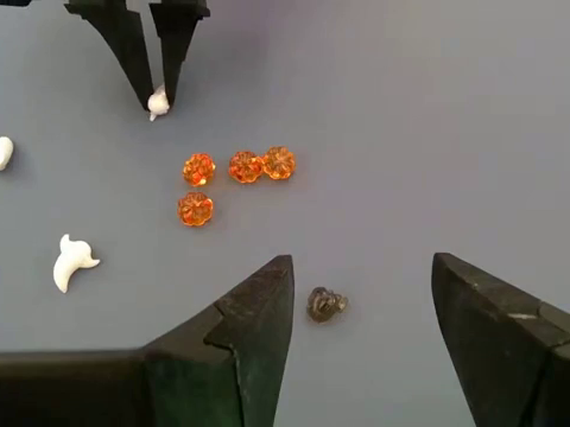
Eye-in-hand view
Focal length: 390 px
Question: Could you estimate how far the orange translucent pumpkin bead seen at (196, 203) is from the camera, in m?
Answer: 0.255 m

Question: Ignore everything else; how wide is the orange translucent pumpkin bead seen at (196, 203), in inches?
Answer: 0.8 in

